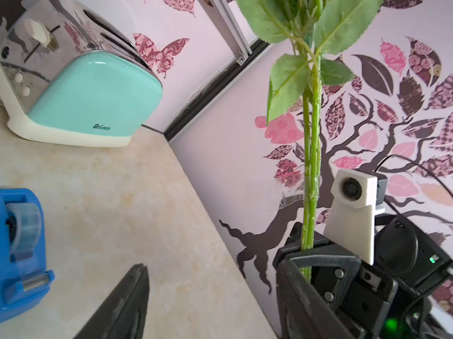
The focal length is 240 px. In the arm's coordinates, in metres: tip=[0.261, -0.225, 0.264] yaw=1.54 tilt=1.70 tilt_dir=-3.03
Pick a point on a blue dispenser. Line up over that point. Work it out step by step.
Blue dispenser: pixel (0, 228)
Where the gripper would land: below the picture
Offset right in the picture ≈ -0.094 m
Offset up in the picture ≈ 0.132 m
Picture right, in the arm's axes = (cos(yaw), sin(yaw)) = (cos(1.54), sin(1.54)) = (0.031, 1.000)
Picture up, in the arm's axes = (-sin(yaw), cos(yaw)) = (-1.000, 0.031)
Move = offset right × picture right + offset up × picture up = -0.094 × (0.031, 1.000) + 0.132 × (-1.000, 0.031) = (-0.135, -0.090) m
New position = tip + move = (0.261, -0.225) + (-0.135, -0.090) = (0.126, -0.315) m
Length of the move = √((-0.135)² + (-0.090)²) = 0.162 m
Lined up before moving (within 0.02 m)? 0.162 ≥ 0.02, so no
